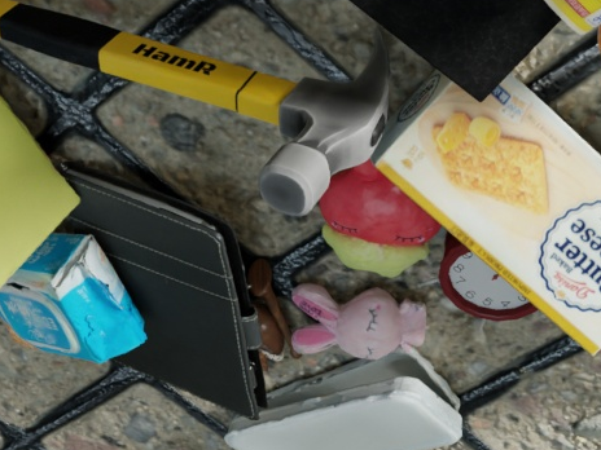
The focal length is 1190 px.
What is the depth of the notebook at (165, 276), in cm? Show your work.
Endpoints: (64, 167), (256, 415)
True span ≈ 24.7 cm
Span in the image = √((256 - 64)² + (415 - 167)²) = 314 px
Depth = focal length · true span / span in the image = 1190 · 24.7 / 314 = 93.6 cm
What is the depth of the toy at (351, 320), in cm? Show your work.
Endpoints: (292, 302), (426, 310)
True span ≈ 10.6 cm
Span in the image = √((426 - 292)² + (310 - 302)²) = 134 px
Depth = focal length · true span / span in the image = 1190 · 10.6 / 134 = 94.1 cm
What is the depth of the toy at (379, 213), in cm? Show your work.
Endpoints: (333, 176), (423, 259)
True span ≈ 8.8 cm
Span in the image = √((423 - 333)² + (259 - 176)²) = 122 px
Depth = focal length · true span / span in the image = 1190 · 8.8 / 122 = 85.8 cm
